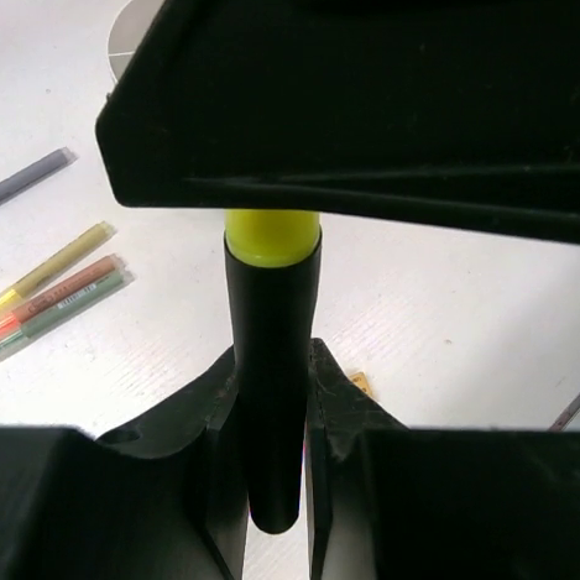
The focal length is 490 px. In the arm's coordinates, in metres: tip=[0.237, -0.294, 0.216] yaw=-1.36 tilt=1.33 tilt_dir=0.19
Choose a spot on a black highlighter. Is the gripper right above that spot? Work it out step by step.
Black highlighter: at (272, 311)
Spot straight below the gripper: (279, 345)
Error right in the picture ≈ -0.006 m
Error up in the picture ≈ -0.014 m, after correcting for the viewing angle (in raw pixels, the point is above the landing spot)
Picture right, in the arm's axes = (cos(yaw), sin(yaw)) = (cos(-1.36), sin(-1.36)) = (0.209, -0.978)
Picture up, in the arm's axes = (-sin(yaw), cos(yaw)) = (0.978, 0.209)
Move = error right × picture right + error up × picture up = -0.006 × (0.209, -0.978) + (-0.014) × (0.978, 0.209) = (-0.015, 0.003) m
New position = tip + move = (0.237, -0.294) + (-0.015, 0.003) = (0.222, -0.291) m
Length of the move = √((-0.015)² + 0.003²) = 0.015 m
Lined up (within 0.02 m)? 0.015 < 0.02, so yes
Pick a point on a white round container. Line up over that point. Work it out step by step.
White round container: at (127, 29)
Spot straight below the gripper: (279, 345)
Error right in the picture ≈ -0.107 m
Error up in the picture ≈ 0.262 m
Picture right, in the arm's axes = (cos(yaw), sin(yaw)) = (cos(-1.36), sin(-1.36)) = (0.209, -0.978)
Picture up, in the arm's axes = (-sin(yaw), cos(yaw)) = (0.978, 0.209)
Move = error right × picture right + error up × picture up = -0.107 × (0.209, -0.978) + 0.262 × (0.978, 0.209) = (0.234, 0.159) m
New position = tip + move = (0.237, -0.294) + (0.234, 0.159) = (0.471, -0.135) m
Length of the move = √(0.234² + 0.159²) = 0.283 m
Lined up to begin with (within 0.02 m)? 0.283 ≥ 0.02, so no
